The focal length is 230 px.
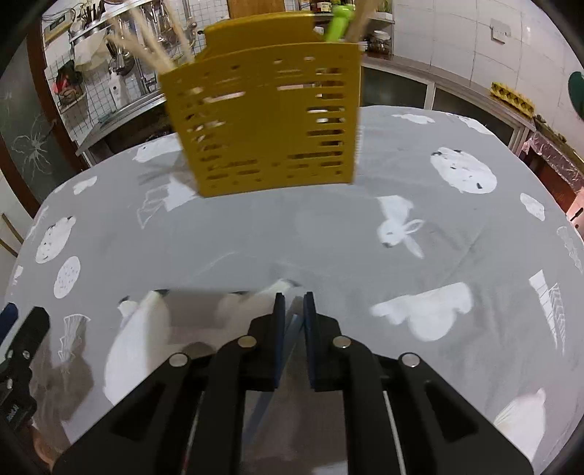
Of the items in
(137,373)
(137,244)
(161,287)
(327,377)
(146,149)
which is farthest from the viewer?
(146,149)

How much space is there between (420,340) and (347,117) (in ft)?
0.558

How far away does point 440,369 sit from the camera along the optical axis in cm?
9.9

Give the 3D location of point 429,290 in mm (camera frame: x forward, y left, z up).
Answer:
(133, -95, -35)

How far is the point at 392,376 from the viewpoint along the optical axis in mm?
62

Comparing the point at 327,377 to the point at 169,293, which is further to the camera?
the point at 169,293

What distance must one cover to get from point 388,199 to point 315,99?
0.106 meters

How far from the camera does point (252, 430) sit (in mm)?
90

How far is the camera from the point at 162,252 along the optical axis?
0.172 metres

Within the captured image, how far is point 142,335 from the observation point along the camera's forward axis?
12.7 centimetres

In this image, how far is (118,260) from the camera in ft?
0.556

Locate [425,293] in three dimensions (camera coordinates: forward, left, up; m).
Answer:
(0.132, -0.091, -0.037)

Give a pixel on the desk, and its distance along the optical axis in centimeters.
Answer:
[475,227], 16.0 centimeters

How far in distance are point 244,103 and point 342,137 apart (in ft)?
0.277

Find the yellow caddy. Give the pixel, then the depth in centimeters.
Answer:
(266, 121), 15.6 centimeters

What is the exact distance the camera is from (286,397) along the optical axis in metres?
0.103

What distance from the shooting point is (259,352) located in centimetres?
7.4

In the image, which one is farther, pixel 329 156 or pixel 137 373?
pixel 329 156

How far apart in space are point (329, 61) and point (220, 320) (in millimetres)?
191
